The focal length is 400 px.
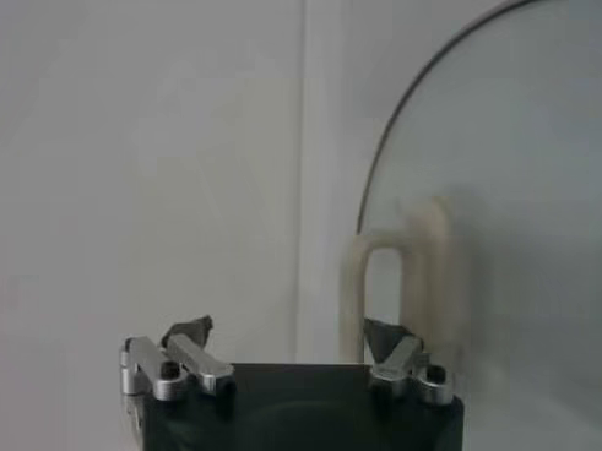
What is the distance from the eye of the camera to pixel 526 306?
0.607ft

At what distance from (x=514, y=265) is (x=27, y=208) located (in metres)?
0.517

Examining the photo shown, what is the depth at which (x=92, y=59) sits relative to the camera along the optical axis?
0.469 meters

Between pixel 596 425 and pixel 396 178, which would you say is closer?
pixel 596 425

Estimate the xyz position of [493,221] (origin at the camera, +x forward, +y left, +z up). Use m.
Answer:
(0.203, -0.094, 0.002)

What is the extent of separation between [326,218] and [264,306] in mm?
186

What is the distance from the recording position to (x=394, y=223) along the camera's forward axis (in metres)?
0.297

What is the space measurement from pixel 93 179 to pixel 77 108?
0.087 meters

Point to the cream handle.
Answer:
(407, 284)

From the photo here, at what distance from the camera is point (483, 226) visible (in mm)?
242

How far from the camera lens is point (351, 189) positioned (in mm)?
371

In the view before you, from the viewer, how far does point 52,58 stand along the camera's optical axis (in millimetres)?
459

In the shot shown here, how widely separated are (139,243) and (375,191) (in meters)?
0.329

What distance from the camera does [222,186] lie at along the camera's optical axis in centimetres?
52.3

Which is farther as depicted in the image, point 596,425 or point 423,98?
point 423,98

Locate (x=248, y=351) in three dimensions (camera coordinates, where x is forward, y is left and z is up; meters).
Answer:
(0.556, 0.074, -0.174)

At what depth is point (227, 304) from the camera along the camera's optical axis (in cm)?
54.2
